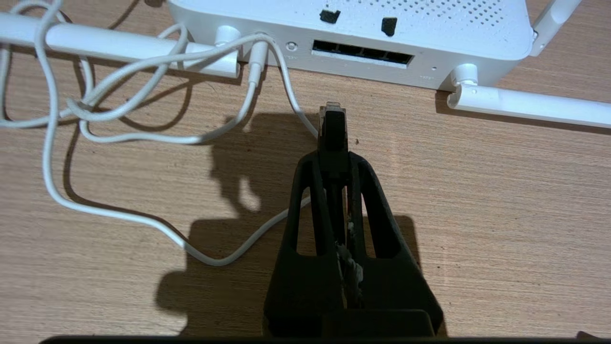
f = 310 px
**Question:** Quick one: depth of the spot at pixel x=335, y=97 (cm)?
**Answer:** Close to 18.3 centimetres.

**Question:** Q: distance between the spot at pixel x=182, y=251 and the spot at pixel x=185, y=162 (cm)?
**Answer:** They're about 4.5 centimetres apart.

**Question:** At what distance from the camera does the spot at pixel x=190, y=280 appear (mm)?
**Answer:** Around 140 millimetres.

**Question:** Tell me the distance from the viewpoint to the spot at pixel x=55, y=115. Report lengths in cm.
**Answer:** About 13.9 centimetres.

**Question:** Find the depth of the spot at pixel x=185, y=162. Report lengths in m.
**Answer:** It's 0.157 metres away.

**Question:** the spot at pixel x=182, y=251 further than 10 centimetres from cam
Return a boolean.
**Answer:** True

